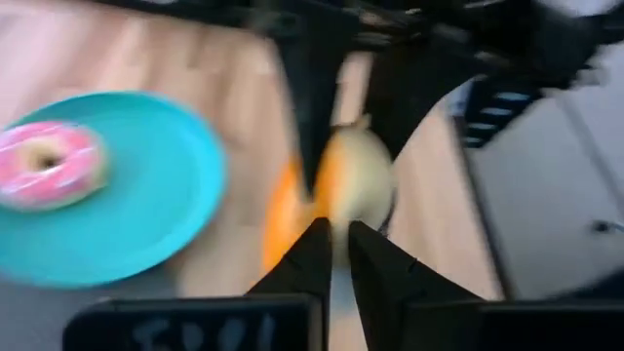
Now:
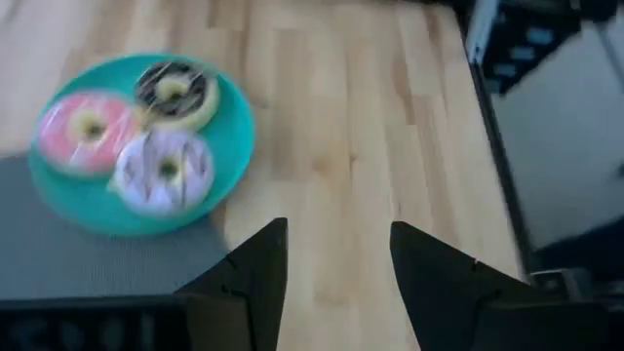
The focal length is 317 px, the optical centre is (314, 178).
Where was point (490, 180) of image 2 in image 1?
[472, 236]
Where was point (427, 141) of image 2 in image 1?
[406, 193]
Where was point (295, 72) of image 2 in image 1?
[274, 117]
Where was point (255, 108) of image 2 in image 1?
[229, 150]
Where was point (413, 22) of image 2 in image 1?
hidden
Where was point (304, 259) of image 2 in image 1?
hidden
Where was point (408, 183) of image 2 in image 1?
hidden
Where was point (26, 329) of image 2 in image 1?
on the gripper
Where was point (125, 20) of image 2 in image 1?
[103, 56]
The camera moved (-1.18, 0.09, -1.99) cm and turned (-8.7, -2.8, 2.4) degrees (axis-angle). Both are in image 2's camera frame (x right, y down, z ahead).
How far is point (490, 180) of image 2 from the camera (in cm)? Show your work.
Match in image 1: (472, 236)
Lens distortion: small
With the camera's turn undone = (472, 236) rotated by (8.7, 2.8, -2.4) degrees = (491, 181)
Disparity in x = 491 - 490 = 1 px, too small to triangulate
Depth by eye ~ 37.5 cm
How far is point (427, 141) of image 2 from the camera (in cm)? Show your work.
Match in image 1: (406, 193)
Lens distortion: small
With the camera's turn undone = (406, 193) rotated by (8.7, 2.8, -2.4) degrees = (423, 140)
Disparity in x = 423 - 427 = -4 px, too small to triangulate
Depth by eye ~ 38.4 cm
